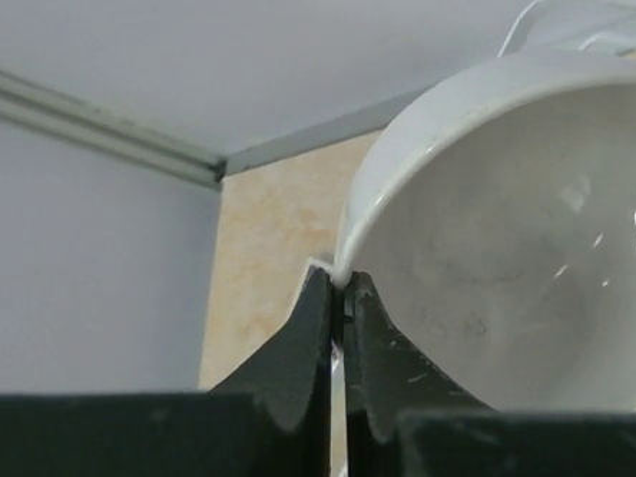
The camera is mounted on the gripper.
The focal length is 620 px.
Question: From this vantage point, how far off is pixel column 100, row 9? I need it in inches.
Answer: 16.3 inches

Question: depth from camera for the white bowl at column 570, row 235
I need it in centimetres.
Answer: 18.4 centimetres

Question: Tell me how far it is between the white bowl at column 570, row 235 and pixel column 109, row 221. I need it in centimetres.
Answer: 49.8 centimetres

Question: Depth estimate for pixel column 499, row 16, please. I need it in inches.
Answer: 14.8 inches

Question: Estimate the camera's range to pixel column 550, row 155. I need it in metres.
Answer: 0.171 metres

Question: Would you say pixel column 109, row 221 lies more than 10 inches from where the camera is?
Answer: yes

